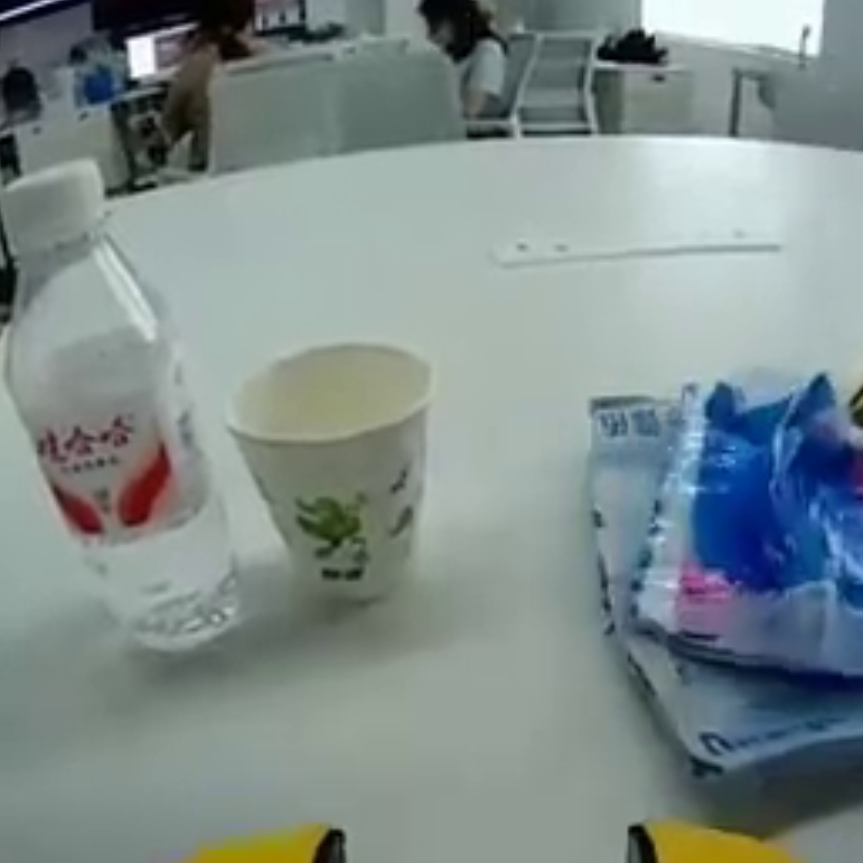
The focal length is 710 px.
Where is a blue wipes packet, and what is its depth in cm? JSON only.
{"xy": [770, 569], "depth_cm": 24.4}
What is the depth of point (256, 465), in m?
0.231
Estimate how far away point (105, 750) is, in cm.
21.8
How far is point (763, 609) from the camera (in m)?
0.231
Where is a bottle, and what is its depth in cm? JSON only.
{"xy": [88, 350], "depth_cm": 17.8}
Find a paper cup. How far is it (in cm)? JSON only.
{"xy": [357, 502], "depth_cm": 23.8}
